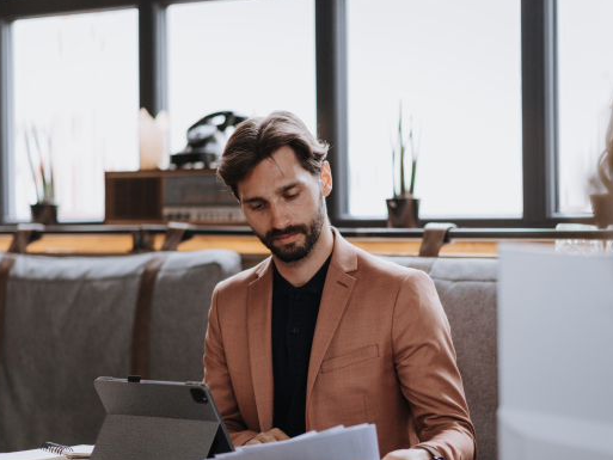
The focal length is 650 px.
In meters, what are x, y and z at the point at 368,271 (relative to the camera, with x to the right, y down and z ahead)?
(0.16, 0.10, 1.61)

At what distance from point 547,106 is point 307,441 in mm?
2033

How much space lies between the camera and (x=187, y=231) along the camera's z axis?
9.23 ft

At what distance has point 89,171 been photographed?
361 cm

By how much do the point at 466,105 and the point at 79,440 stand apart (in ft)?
6.61

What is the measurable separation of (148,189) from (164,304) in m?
0.80

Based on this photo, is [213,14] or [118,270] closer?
[118,270]

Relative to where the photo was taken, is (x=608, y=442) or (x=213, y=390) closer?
(x=608, y=442)

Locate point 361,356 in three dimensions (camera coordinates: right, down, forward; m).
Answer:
(0.13, 0.30, 1.52)

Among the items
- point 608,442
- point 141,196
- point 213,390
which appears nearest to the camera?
point 608,442

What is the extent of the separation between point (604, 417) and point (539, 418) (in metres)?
0.05

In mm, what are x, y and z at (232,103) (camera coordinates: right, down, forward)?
(-370, -634, 3247)

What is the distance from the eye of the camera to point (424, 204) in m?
2.77

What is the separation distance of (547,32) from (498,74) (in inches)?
9.5

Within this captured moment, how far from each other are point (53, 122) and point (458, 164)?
2.17 meters

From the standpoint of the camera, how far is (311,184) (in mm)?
1662

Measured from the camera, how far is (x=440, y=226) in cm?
229

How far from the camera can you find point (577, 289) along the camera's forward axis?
381mm

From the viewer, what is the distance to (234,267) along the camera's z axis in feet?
7.93

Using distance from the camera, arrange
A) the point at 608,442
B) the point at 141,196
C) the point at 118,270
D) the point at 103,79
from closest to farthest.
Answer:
the point at 608,442, the point at 118,270, the point at 141,196, the point at 103,79

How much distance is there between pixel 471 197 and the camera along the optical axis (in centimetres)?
269

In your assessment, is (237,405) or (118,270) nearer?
(237,405)

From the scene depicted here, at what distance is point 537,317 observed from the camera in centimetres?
40
